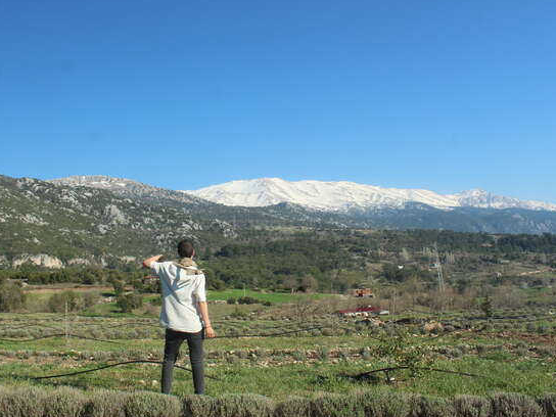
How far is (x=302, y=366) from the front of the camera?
1069cm

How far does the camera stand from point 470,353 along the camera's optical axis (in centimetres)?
1428

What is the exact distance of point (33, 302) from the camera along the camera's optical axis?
56.9 m

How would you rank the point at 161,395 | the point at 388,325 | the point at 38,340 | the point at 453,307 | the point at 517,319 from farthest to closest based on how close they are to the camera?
the point at 453,307 > the point at 517,319 > the point at 388,325 > the point at 38,340 > the point at 161,395

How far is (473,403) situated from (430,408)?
0.64 metres

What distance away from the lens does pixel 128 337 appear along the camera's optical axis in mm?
23296

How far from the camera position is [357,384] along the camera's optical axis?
835 cm

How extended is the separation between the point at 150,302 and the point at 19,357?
52.7 meters

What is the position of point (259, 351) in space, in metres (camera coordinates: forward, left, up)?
(14.12, 0.59, -4.41)

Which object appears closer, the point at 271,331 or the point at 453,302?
the point at 271,331

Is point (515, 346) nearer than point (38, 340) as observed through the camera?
Yes

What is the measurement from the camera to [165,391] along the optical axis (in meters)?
6.11

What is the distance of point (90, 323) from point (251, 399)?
34.2m

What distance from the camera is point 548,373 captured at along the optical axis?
9.71m

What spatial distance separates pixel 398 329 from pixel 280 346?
822 centimetres

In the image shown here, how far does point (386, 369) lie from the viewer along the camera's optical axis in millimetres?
8504

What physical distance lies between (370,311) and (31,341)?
3974 cm

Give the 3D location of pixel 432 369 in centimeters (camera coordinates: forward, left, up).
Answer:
(879, -293, -306)

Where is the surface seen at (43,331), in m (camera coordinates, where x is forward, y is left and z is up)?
(24.51, 12.82, -6.74)

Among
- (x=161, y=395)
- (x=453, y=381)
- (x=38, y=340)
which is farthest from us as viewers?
(x=38, y=340)

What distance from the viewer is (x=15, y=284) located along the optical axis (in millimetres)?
59779

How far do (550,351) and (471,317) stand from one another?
81.6ft
